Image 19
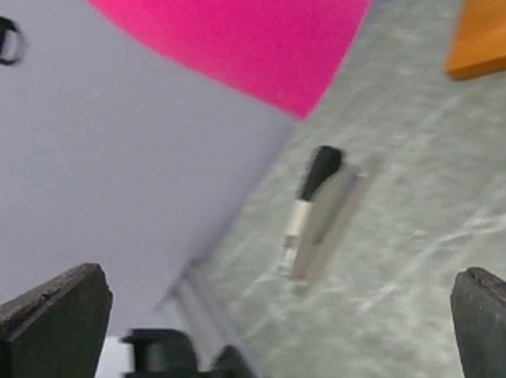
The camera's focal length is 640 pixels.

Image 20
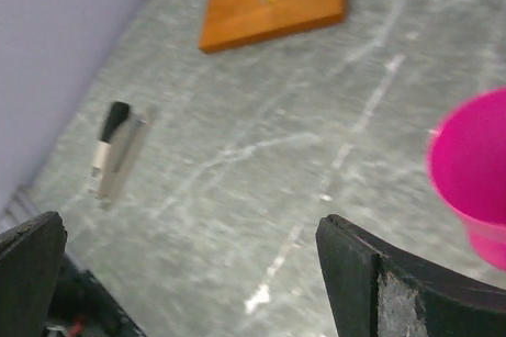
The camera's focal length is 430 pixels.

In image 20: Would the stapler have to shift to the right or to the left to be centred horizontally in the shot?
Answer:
Right.
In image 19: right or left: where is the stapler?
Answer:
Right.
